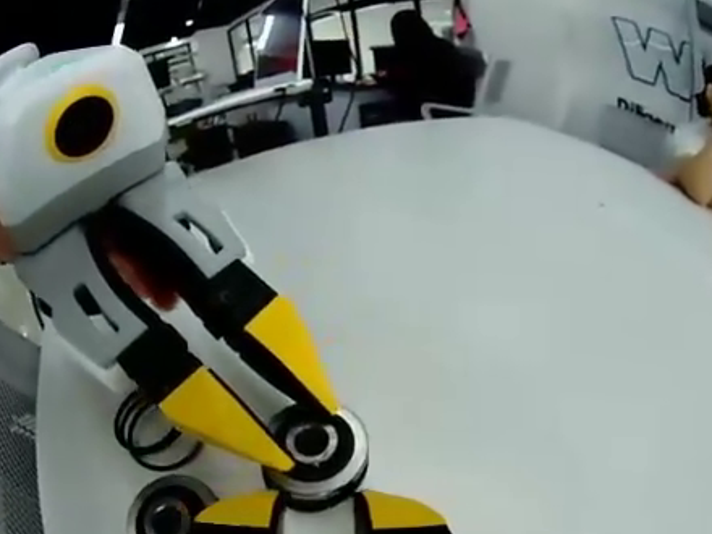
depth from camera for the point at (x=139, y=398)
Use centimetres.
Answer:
14.8 cm.
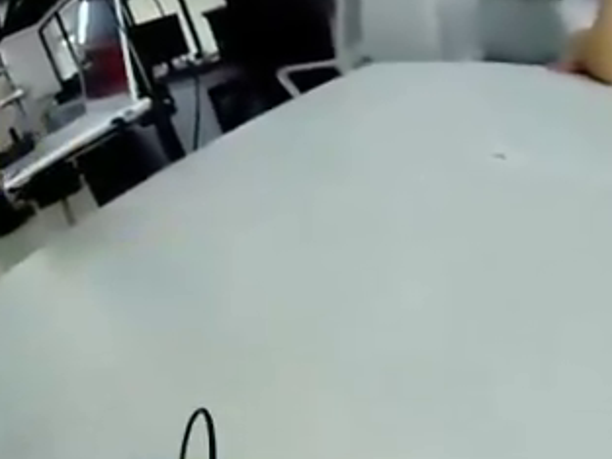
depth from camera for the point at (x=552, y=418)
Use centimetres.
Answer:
17.2 cm.
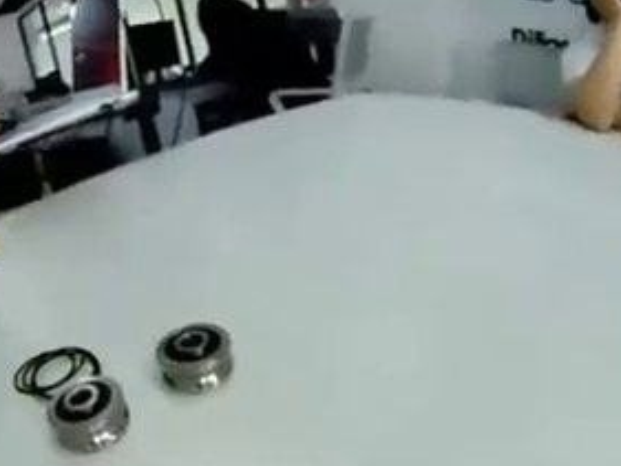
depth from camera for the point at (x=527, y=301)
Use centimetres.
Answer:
29.7 cm.
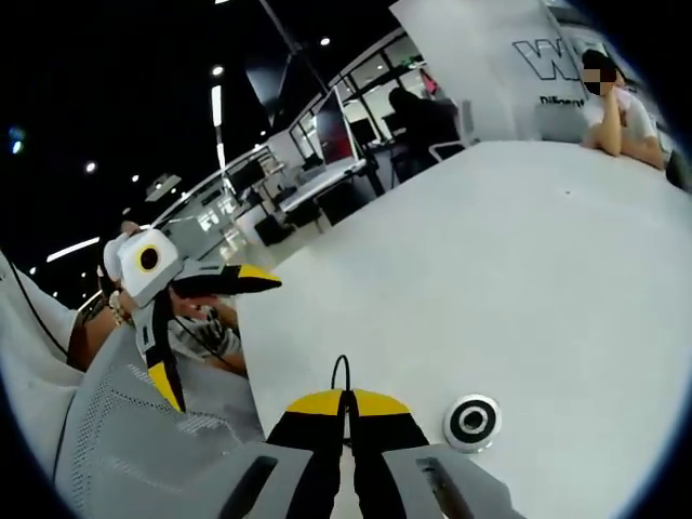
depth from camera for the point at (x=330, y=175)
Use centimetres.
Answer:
62.4 cm.
